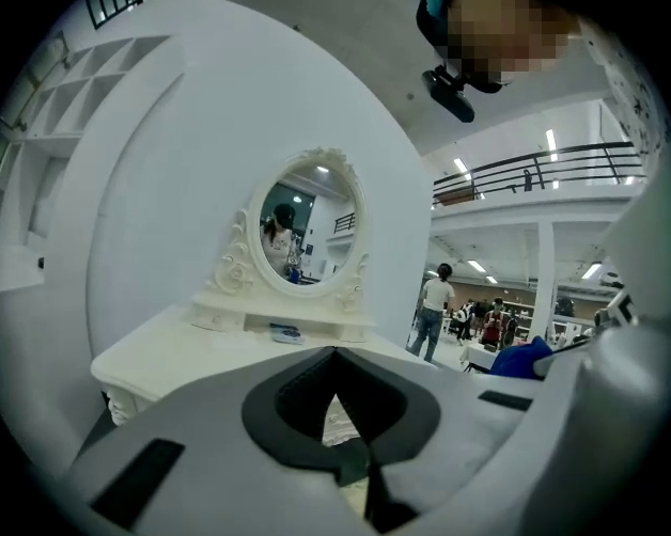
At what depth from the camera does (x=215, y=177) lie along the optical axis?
1.617ft

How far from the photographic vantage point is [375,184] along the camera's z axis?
2.735 feet

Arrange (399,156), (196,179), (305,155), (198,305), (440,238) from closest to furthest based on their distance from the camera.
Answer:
(198,305) < (196,179) < (305,155) < (399,156) < (440,238)

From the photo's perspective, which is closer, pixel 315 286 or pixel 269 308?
pixel 269 308

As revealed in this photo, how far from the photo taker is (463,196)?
2574 millimetres

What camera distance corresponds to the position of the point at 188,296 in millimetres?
472

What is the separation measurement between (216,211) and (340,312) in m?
0.671

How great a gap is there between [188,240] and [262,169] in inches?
15.77

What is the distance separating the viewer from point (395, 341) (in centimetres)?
99.1

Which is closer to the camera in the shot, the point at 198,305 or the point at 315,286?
the point at 198,305

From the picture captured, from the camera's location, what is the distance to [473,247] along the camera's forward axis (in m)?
3.593

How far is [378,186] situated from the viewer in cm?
84.6

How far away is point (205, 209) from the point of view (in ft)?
1.608

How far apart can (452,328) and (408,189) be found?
5992 mm

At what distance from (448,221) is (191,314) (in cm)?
374.2

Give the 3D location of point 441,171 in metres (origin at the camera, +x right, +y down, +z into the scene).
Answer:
(3.403, -3.114, 4.193)

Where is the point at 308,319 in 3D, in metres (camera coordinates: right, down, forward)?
(-0.103, 0.196, 0.590)

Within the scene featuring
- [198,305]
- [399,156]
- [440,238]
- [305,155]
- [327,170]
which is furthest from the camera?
[440,238]

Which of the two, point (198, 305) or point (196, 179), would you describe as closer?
point (198, 305)

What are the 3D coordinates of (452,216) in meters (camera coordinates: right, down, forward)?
(2.282, -1.018, 2.682)

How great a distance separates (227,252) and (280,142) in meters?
0.524

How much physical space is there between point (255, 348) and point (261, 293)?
228 mm

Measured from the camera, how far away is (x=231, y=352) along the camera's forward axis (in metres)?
0.351
